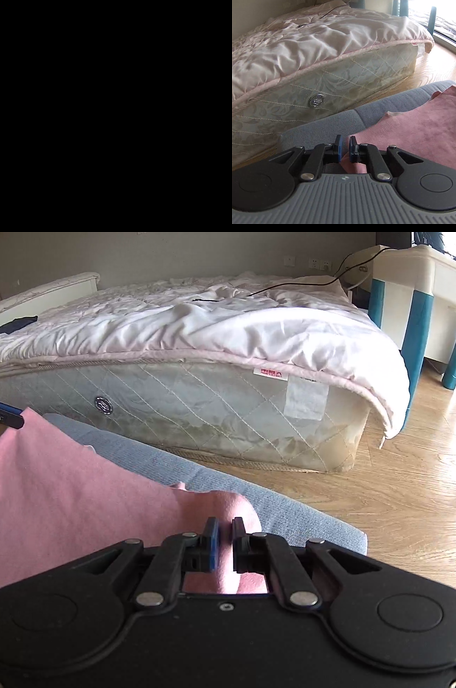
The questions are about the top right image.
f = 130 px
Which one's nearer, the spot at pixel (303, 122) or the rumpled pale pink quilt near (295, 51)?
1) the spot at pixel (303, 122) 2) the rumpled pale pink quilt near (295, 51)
2
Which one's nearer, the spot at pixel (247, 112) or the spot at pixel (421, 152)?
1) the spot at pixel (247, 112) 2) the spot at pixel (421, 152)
2
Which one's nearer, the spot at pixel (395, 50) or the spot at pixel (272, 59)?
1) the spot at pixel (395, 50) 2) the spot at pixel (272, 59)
2
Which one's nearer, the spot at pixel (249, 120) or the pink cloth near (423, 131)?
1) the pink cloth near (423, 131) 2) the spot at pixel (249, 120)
1
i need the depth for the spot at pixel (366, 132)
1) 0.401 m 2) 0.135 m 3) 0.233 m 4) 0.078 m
3
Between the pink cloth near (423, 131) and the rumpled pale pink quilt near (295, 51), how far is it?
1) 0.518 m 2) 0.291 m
2
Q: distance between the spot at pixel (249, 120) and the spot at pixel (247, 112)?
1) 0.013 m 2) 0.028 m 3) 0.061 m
2
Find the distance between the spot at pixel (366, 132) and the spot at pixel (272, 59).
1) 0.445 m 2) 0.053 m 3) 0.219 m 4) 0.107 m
3
